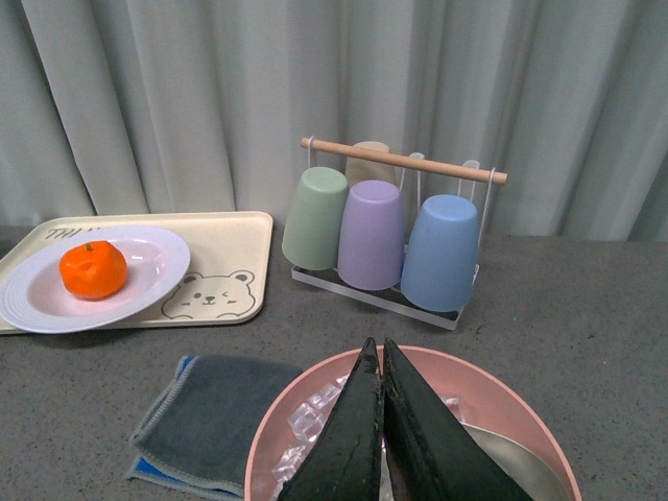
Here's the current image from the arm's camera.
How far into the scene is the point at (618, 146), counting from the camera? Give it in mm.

I'd estimate 619 millimeters.

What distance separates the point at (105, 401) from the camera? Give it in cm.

41.3 centimeters.

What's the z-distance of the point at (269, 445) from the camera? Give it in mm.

Approximately 281 millimeters.

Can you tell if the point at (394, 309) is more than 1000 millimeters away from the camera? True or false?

False.

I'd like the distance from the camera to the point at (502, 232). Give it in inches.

27.9 inches, roughly.

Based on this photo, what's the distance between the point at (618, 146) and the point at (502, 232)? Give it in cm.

I get 20.7 centimeters.

